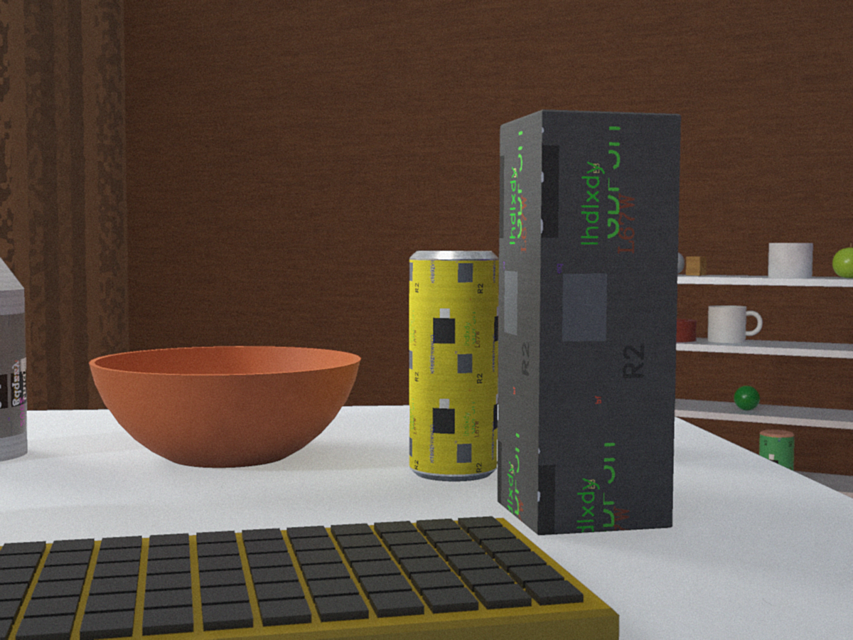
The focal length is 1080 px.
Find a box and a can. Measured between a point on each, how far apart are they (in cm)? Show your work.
Box: pixel (588, 320), depth ≈ 51.2 cm
Can: pixel (453, 365), depth ≈ 62.3 cm
Gap in the image plane ≈ 6.6 cm
Depth gap = 62.3 - 51.2 = 11.1 cm
Distance = √(gap in the image plane² + depth gap²) = √(6.6² + 11.1²) = 12.9 cm
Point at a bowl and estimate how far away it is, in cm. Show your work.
Position in the image: (227, 402)
Edges: (106, 407), (342, 407)
Size in pixels = 342 - 106 = 236 px
Real size ≈ 14.3 cm
Depth = focal length · real size / size in pixels = 1080 · 14.3 / 236 = 65.4 cm
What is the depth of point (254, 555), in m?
0.422
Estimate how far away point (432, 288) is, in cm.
62.3
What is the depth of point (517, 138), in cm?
53.7
